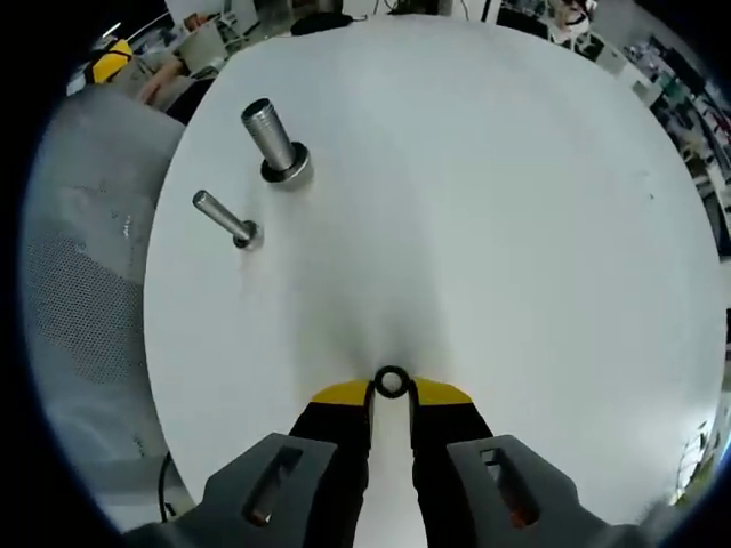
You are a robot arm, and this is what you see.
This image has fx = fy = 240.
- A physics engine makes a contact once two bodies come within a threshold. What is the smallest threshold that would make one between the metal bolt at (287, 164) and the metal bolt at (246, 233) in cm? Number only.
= 2.7
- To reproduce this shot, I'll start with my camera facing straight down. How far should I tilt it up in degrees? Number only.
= 15
